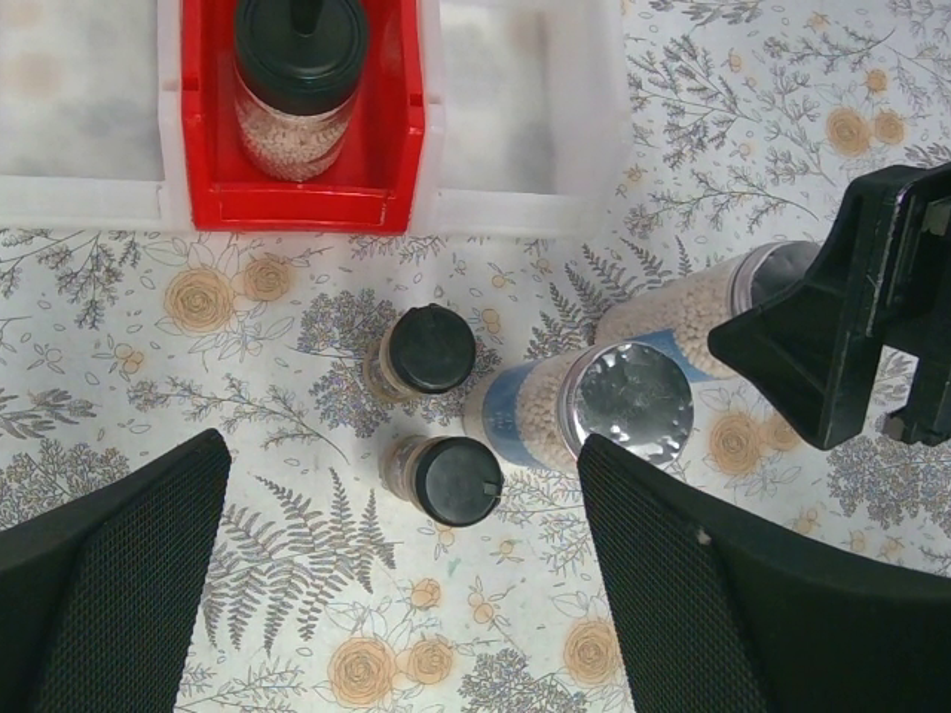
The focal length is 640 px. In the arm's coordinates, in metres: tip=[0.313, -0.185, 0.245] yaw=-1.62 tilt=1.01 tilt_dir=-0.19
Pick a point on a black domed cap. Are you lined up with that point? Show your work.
Black domed cap: pixel (299, 67)
Where the gripper would land if lowered straight down: (322, 441)
Offset right in the picture ≈ -0.023 m
Offset up in the picture ≈ 0.167 m
Picture right, in the arm's axes = (cos(yaw), sin(yaw)) = (cos(-1.62), sin(-1.62)) = (-0.049, -0.999)
Picture up, in the arm's axes = (-sin(yaw), cos(yaw)) = (0.999, -0.049)
Move = offset right × picture right + offset up × picture up = -0.023 × (-0.049, -0.999) + 0.167 × (0.999, -0.049) = (0.168, 0.015) m
New position = tip + move = (0.313, -0.185) + (0.168, 0.015) = (0.481, -0.170) m
Distance to move = √(0.168² + 0.015²) = 0.169 m
Lined up (within 0.02 m)? 0.169 ≥ 0.02, so no
